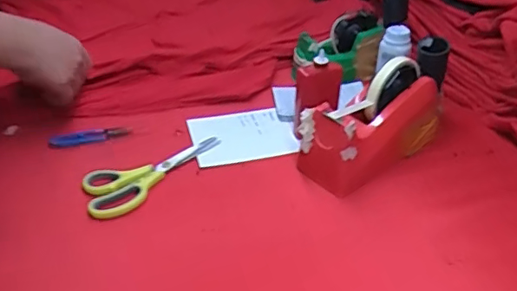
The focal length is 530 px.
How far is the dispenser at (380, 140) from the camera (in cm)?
64.9
